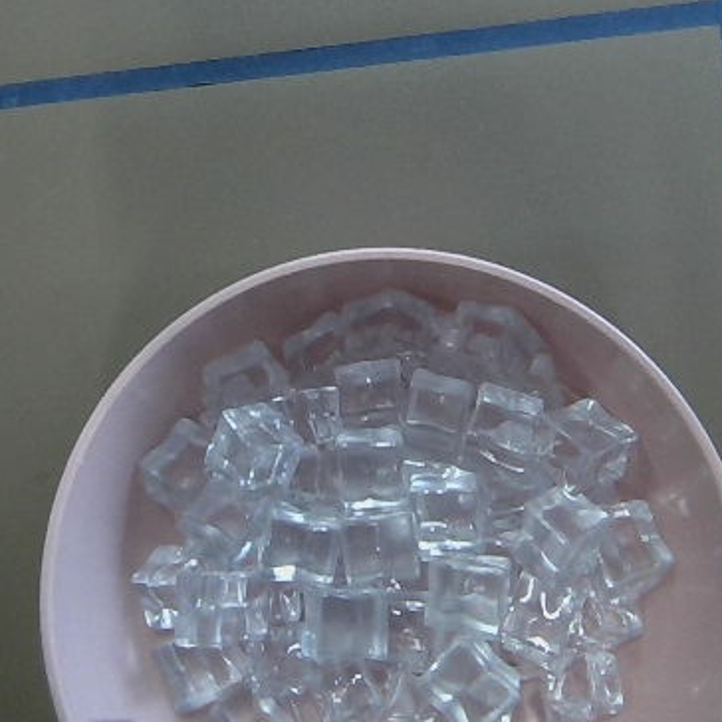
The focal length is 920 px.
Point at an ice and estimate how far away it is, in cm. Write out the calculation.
Pixel: (171, 469)
Opposite edges: (151, 496), (209, 434)
Size in the image = √((209 − 151)² + (496 − 434)²) = 85 px
Physical size ≈ 2.9 cm
Depth = focal length × physical size / size in the image = 920 × 2.9 / 85 = 31.4 cm
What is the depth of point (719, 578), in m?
0.268
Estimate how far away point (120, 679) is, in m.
0.295
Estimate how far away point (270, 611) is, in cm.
30.5
